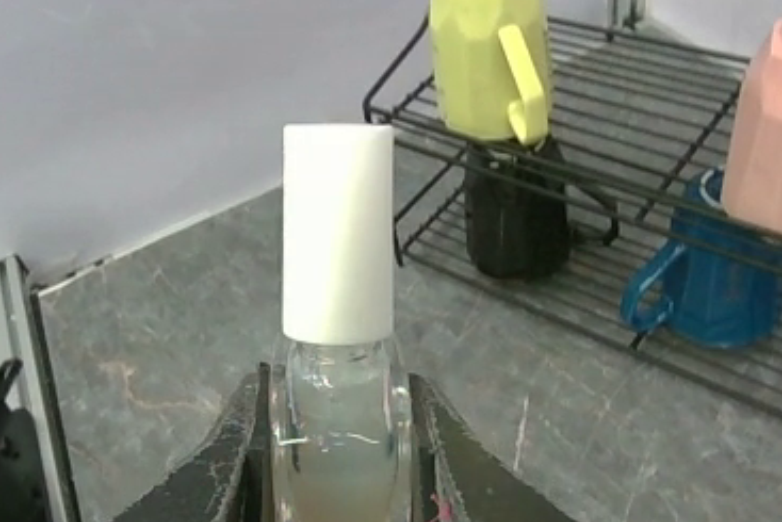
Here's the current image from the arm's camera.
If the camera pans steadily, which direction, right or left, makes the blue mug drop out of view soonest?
Left.
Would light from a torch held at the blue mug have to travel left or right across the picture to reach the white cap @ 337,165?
Left.
